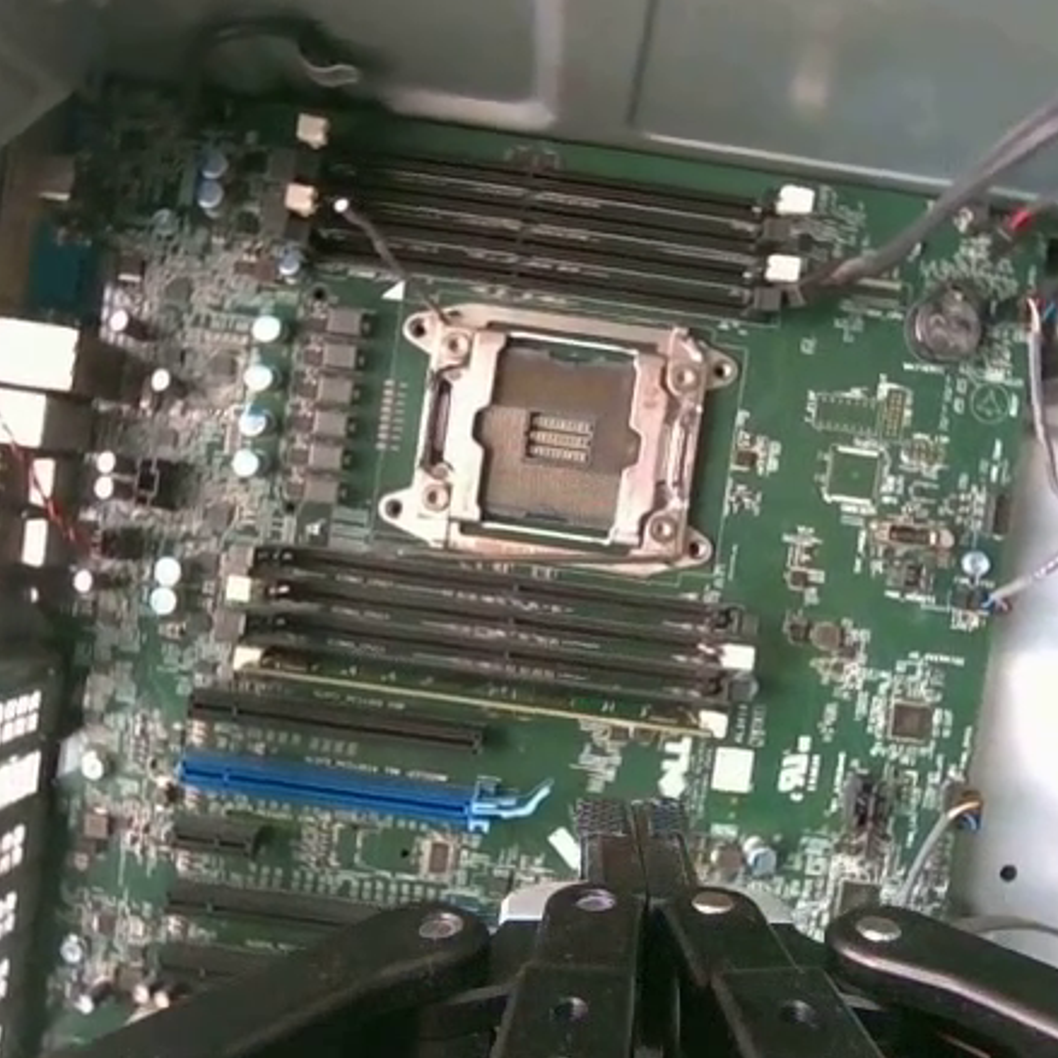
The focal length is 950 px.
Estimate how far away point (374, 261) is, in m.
0.293
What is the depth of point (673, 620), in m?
0.294
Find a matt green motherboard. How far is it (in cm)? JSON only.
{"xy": [502, 502], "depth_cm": 29.4}
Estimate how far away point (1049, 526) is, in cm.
30.7
